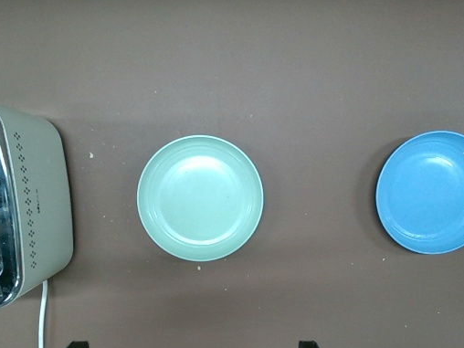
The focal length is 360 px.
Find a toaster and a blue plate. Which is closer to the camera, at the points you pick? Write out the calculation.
Toaster: pixel (15, 146), depth ~ 41.2 cm
Blue plate: pixel (437, 185), depth ~ 57.0 cm
Depths: 41.2 < 57.0
Closer to the camera: toaster
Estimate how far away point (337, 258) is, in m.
0.593
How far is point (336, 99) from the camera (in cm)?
56.1
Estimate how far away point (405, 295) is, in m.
0.603
